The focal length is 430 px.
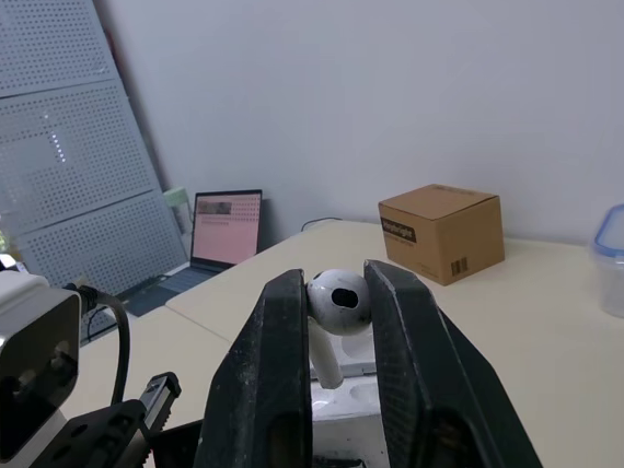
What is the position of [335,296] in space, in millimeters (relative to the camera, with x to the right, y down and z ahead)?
(5, 14, 94)

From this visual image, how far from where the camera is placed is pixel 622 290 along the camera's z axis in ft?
1.457

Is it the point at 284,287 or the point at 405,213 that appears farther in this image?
the point at 405,213

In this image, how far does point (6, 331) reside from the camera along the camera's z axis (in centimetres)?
10.8

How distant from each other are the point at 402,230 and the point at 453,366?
2.011 ft

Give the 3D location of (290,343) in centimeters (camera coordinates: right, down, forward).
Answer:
(-0.3, 1.8, 6.8)

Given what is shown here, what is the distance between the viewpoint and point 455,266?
0.601 metres

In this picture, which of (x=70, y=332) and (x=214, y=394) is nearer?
(x=214, y=394)

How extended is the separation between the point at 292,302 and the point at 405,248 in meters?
0.612

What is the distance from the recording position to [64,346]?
132 mm

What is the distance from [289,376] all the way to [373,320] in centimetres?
3.0

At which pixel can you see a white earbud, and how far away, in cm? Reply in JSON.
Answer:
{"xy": [336, 301], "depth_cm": 9.3}

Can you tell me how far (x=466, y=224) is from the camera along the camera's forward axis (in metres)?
0.600

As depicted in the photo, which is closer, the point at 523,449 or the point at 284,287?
the point at 523,449

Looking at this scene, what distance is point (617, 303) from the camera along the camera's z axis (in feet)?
1.476

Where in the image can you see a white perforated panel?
[47,115]

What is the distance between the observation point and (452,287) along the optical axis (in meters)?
0.586

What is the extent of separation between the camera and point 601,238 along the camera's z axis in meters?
0.480

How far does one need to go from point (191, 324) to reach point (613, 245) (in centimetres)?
57.3
